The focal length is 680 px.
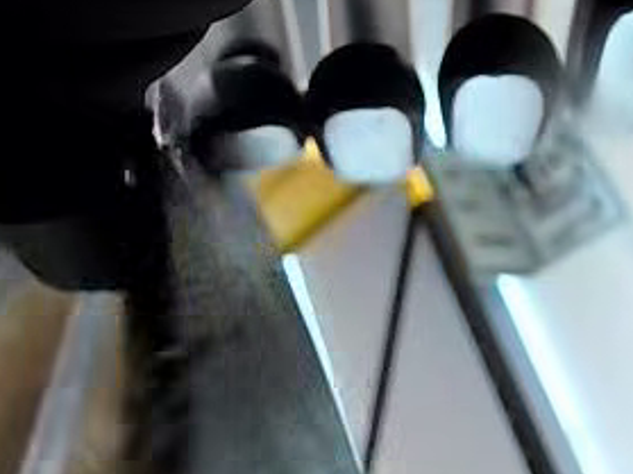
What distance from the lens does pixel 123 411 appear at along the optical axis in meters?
0.08

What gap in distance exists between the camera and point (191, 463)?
0.08 metres

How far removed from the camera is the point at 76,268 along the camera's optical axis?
0.09 metres

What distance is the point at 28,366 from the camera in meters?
0.12

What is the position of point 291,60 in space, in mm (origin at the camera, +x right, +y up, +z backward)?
(-5, 34, -129)

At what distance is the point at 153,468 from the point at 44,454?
0.059ft

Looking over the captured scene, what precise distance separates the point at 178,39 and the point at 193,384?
40 mm

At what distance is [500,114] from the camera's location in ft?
0.38

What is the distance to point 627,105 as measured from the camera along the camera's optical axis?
0.11 m

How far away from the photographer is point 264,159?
0.13 m

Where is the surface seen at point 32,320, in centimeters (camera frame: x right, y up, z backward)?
(-4.5, -1.3, -11.9)

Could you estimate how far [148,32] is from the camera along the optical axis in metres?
0.07

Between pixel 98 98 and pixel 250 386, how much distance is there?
0.04 meters

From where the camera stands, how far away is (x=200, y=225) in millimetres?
109

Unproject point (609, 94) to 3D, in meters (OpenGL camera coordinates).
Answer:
(0.048, 0.023, -0.107)
